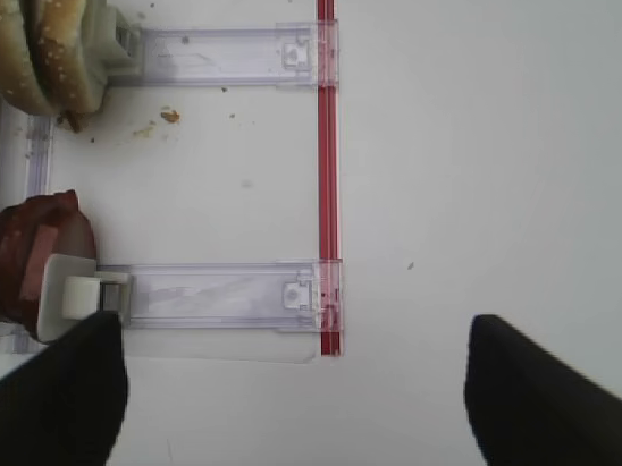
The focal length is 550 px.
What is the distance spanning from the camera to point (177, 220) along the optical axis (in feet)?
1.006

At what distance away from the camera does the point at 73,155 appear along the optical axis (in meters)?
0.311

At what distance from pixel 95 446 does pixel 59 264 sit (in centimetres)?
16.5

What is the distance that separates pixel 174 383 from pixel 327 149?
0.152 m

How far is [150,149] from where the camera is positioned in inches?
12.27

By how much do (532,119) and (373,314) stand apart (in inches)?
5.58

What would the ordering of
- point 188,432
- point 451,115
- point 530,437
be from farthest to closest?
1. point 451,115
2. point 188,432
3. point 530,437

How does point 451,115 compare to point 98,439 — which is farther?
point 451,115

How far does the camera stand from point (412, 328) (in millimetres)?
300

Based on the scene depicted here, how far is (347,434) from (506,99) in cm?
20.3

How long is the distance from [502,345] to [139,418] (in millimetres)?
240

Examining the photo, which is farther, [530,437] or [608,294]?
[608,294]

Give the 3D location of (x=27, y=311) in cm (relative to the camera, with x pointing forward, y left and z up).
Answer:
(24.2, 12.3, -3.4)

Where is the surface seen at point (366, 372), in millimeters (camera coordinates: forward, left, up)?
(297, -29, -73)

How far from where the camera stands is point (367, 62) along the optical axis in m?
0.318

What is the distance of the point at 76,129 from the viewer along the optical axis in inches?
12.31

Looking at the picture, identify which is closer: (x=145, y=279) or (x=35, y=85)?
(x=35, y=85)

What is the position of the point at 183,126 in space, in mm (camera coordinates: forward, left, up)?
(313, 73, 61)

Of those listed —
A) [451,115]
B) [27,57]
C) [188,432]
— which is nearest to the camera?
[27,57]

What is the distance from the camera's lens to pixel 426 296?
302 millimetres

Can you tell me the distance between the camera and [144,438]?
0.293 meters

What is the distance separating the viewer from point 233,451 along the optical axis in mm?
292

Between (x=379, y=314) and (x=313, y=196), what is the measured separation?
0.073 meters
